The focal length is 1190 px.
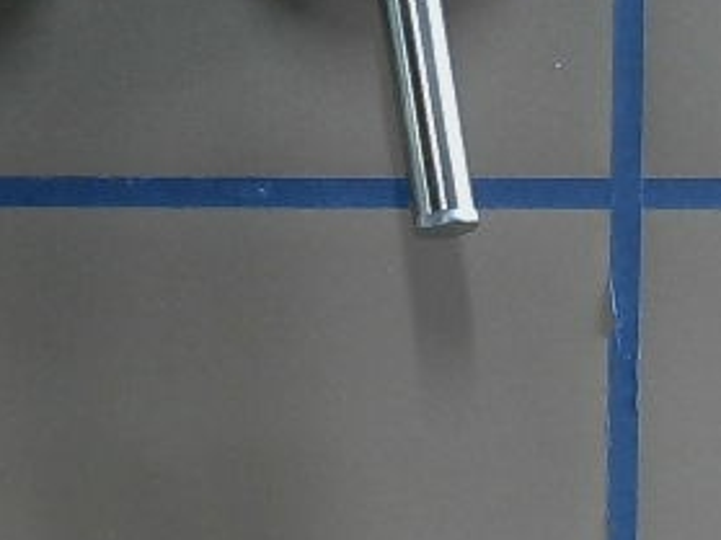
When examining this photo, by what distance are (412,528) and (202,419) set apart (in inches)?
3.03

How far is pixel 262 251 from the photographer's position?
395 mm

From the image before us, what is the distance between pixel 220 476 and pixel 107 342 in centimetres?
5.7

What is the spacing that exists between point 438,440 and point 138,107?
145 millimetres

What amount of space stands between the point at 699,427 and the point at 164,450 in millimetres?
175

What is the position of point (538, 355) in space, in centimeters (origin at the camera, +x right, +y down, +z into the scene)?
(5.8, 2.8, 38.5)

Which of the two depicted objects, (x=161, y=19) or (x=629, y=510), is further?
(x=161, y=19)

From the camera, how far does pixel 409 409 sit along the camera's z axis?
15.24 inches

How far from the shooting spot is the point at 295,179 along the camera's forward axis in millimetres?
396

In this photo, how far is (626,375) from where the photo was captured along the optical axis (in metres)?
0.382

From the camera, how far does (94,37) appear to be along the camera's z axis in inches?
15.91

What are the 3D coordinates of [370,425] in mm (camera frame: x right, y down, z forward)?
(3, 51, 388)

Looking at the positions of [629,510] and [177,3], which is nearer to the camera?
[629,510]

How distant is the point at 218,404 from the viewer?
39.2cm

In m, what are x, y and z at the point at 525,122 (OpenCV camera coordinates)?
(0.054, -0.047, 0.391)

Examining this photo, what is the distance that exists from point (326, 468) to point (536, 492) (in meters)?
0.069

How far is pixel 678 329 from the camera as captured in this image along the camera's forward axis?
38.2 cm

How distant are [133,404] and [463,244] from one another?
12.0 cm

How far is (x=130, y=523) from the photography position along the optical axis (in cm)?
39.1

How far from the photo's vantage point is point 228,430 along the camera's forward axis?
0.391 meters
